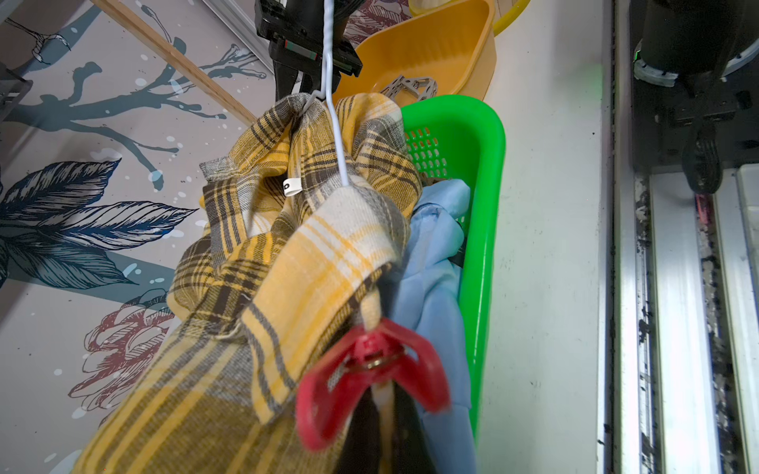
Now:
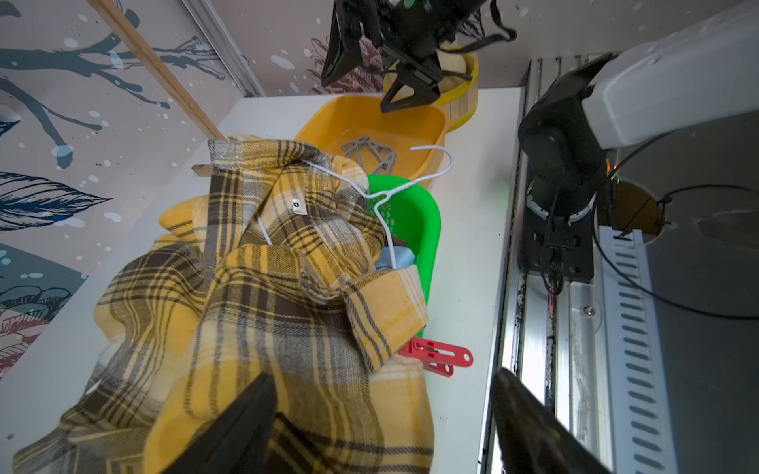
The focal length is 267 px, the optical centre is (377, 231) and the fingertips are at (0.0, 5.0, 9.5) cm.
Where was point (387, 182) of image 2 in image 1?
[423, 109]
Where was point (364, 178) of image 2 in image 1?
[394, 110]
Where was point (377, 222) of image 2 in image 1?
[405, 156]
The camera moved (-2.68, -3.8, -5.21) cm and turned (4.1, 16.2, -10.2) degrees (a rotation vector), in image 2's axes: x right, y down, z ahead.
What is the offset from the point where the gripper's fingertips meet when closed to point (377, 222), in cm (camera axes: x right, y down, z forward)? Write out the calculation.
Same point in image 1: (405, 156)
Lens distortion: small
Corrected for the turn = (405, 156) rotated by (-4.1, -16.2, 10.2) degrees = (341, 175)
Disparity in y = 175 - 222 = -47 px
Pixels from centre = 175 - 231 = -56 px
Depth = (focal length * move down - pixels from centre * move ahead) / disparity = (267 * (-3.8) - (-56) * (-5.21)) / (-47) = (-1014.6 - 291.76) / (-47) = -1306.36 / (-47) = 27.8 cm
Right of the camera = (x - centre x) * depth / focal length = (377 - 377) * 27.8 / 267 = 0.0 cm
Down from the camera = (y - centre y) * depth / focal length = (222 - 231) * 27.8 / 267 = -0.9 cm
Offset = (right, down, depth) - fingertips = (0.0, -0.9, 27.8) - (0.0, 5.0, 9.5) = (0.0, -5.9, 18.3) cm
Would the fingertips close on that exact spot? no
